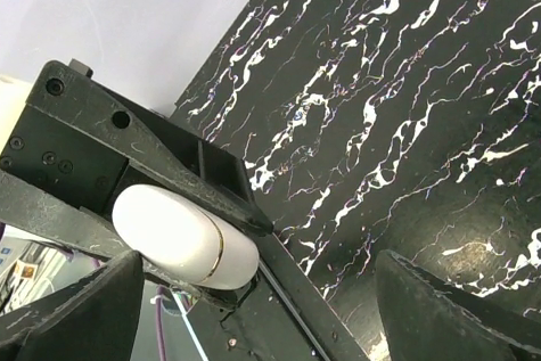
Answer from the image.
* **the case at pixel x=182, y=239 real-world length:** 6 centimetres
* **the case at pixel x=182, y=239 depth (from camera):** 14 centimetres
